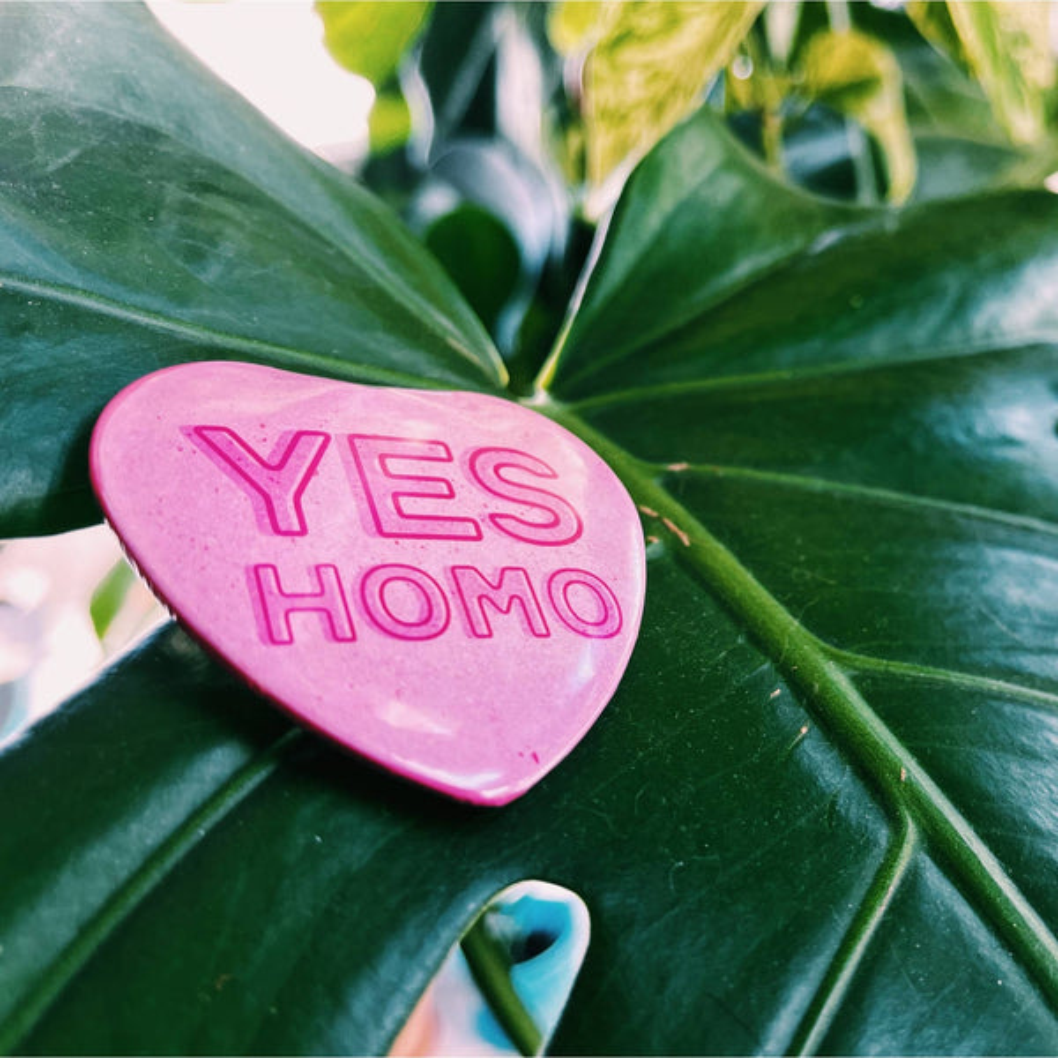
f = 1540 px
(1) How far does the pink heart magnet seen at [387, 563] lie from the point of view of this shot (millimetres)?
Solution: About 140 mm
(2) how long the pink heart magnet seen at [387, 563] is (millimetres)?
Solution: About 53 mm
